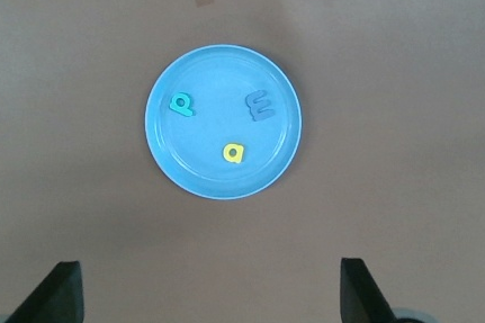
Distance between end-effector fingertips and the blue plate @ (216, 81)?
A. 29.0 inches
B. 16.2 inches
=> B
